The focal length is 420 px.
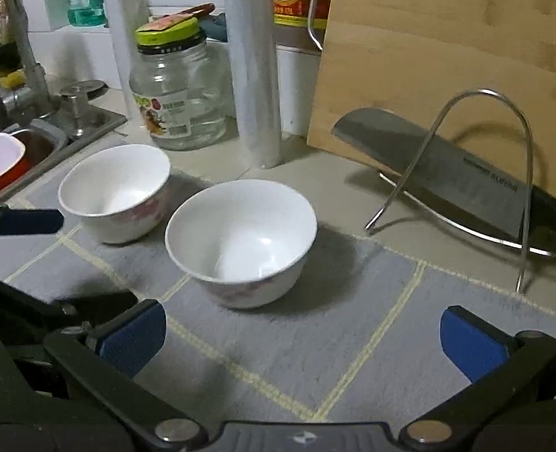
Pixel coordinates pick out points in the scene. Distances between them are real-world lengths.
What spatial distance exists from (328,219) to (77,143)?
365 millimetres

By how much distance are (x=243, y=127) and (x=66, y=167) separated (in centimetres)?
24.4

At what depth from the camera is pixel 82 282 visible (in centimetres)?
34.1

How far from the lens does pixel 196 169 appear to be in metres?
0.466

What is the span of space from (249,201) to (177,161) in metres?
0.172

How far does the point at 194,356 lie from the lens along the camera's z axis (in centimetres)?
28.6

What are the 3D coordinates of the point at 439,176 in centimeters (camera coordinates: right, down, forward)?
(12.5, -3.8, 31.2)

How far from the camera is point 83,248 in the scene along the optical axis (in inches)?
14.74

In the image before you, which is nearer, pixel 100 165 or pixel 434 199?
pixel 434 199

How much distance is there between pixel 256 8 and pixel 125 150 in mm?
189

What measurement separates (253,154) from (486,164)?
0.814ft

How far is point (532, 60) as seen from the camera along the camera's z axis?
0.247 meters

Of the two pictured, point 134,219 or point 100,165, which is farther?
point 100,165

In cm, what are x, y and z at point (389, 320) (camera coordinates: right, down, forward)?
(8.0, 6.9, 29.7)

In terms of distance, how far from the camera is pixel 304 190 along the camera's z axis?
42.4 centimetres

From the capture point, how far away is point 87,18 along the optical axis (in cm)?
68.0

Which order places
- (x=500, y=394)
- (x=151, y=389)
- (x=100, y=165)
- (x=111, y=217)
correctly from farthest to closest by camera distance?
(x=100, y=165)
(x=111, y=217)
(x=151, y=389)
(x=500, y=394)

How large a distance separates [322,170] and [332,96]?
11.0 centimetres

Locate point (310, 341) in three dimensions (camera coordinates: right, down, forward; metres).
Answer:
(0.022, 0.081, 0.291)

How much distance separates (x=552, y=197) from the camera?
25.6cm

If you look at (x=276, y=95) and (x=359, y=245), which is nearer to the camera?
(x=359, y=245)

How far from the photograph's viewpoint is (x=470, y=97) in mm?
284

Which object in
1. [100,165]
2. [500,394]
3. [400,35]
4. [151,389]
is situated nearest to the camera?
[500,394]
